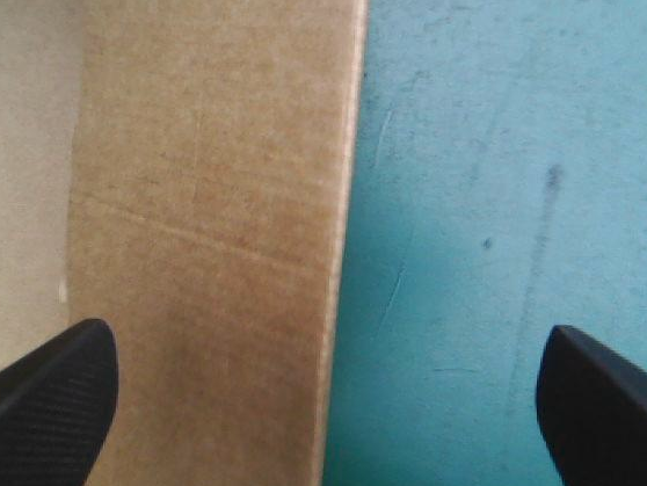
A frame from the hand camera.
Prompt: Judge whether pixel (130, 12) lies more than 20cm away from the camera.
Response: No

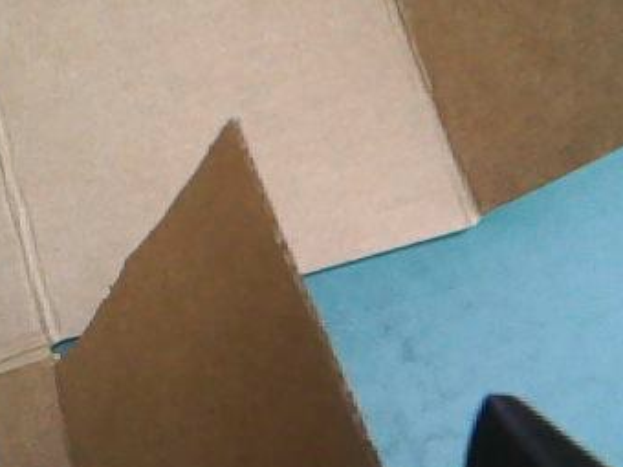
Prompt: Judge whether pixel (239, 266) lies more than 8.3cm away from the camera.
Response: Yes

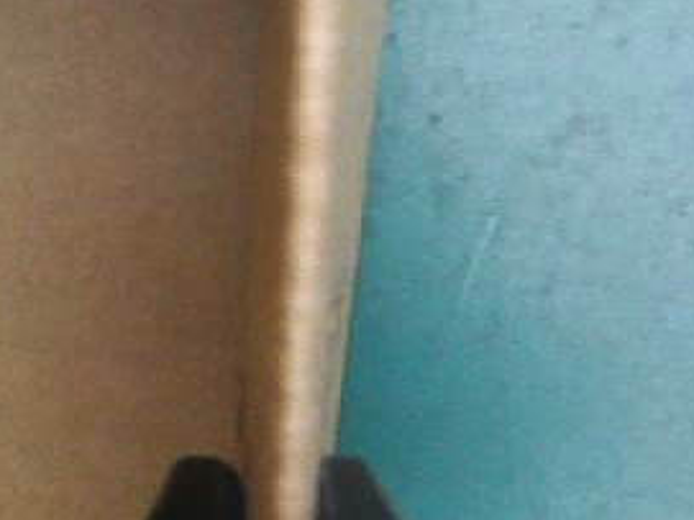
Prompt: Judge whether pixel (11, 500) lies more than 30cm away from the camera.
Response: No

